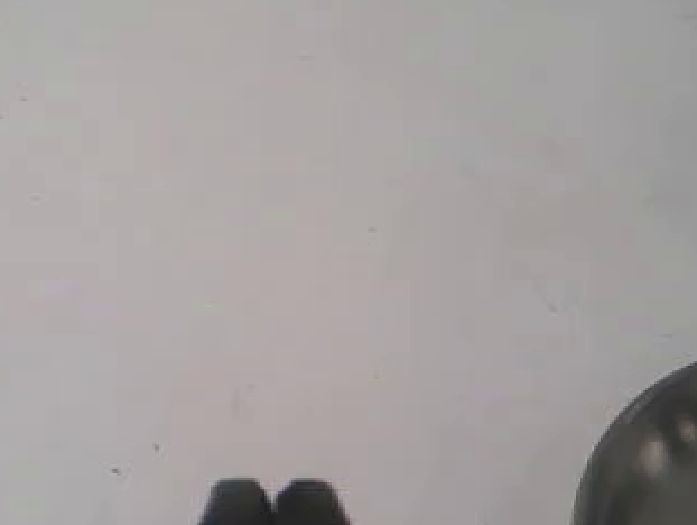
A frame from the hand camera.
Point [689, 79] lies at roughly 63 centimetres from the camera.
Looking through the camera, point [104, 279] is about 40 centimetres away.
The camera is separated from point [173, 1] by 65 centimetres.
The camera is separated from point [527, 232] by 47 centimetres.
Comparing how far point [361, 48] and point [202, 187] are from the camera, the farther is point [361, 48].
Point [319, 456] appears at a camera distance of 34 centimetres.
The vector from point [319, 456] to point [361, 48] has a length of 33 centimetres.
